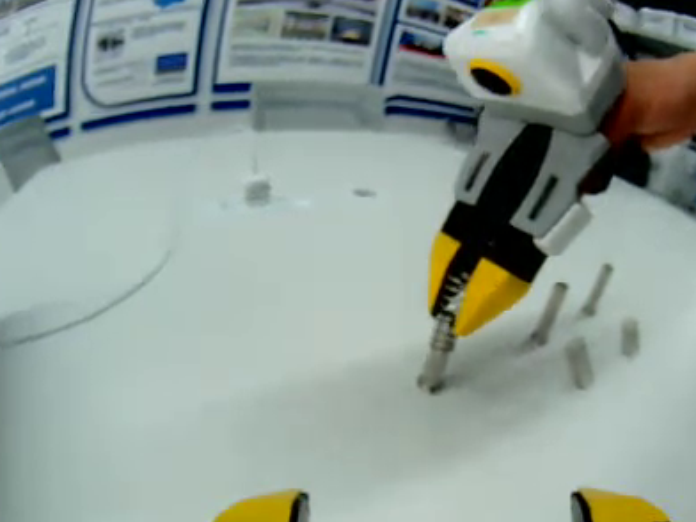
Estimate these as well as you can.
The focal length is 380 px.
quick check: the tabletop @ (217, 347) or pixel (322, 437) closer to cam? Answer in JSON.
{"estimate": "pixel (322, 437)"}
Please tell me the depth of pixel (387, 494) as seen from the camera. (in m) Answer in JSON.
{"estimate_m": 0.17}
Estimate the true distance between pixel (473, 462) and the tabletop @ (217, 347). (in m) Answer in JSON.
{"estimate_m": 0.19}
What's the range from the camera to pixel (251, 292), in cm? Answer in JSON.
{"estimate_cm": 32}
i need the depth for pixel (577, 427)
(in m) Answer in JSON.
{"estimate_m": 0.20}
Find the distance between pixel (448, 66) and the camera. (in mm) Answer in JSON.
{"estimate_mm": 2309}
